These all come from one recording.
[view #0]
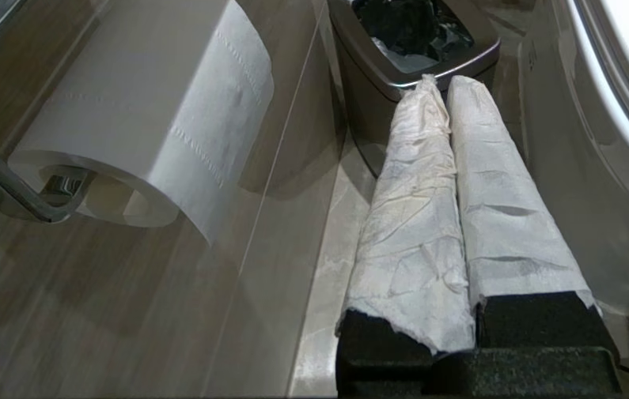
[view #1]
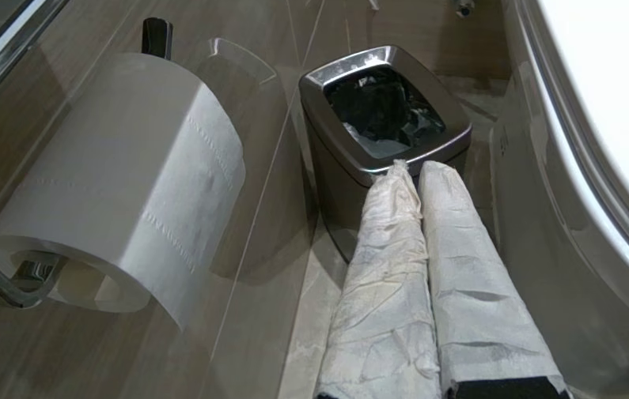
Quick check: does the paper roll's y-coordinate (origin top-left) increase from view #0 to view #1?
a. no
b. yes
b.
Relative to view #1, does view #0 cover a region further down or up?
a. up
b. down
b.
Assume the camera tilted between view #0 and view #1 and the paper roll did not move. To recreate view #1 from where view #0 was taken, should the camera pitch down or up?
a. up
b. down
a.
